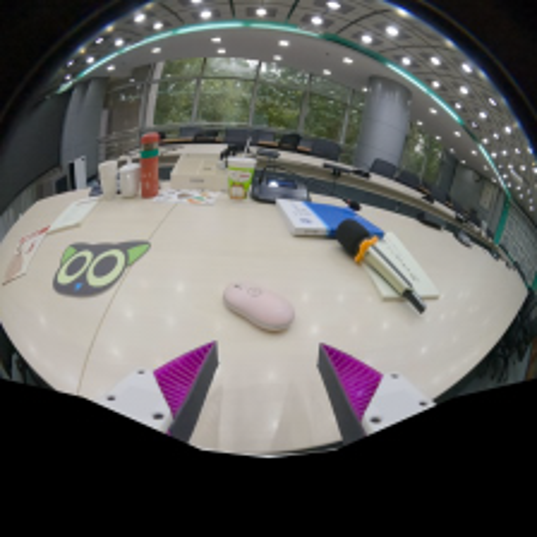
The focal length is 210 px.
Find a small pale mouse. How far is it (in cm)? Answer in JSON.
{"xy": [264, 308], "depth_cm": 27.0}
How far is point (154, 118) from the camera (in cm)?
349.9
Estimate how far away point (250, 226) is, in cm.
50.5
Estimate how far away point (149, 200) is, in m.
0.572
